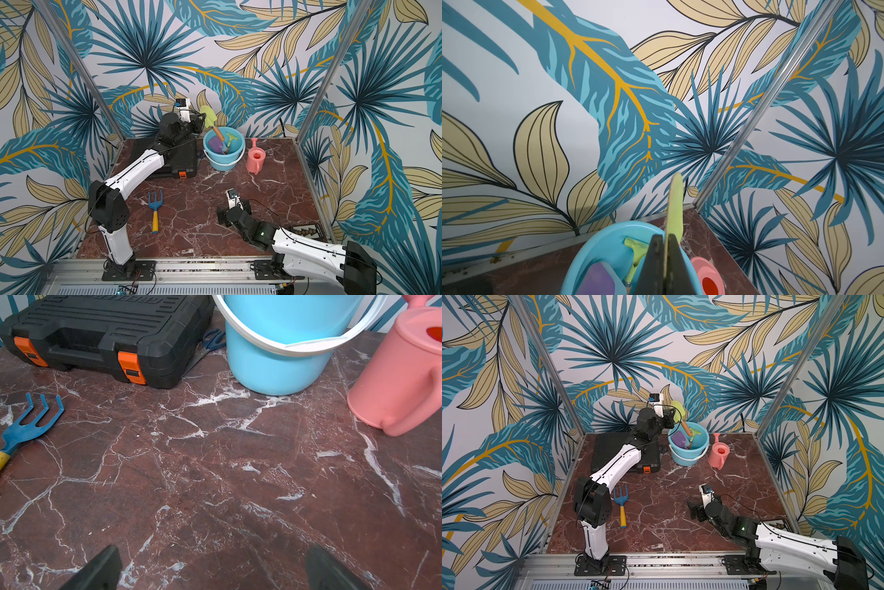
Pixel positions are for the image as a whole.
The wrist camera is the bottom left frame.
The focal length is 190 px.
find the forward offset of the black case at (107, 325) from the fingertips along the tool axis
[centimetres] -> 33.0 centimetres
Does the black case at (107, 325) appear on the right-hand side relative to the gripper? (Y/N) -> N
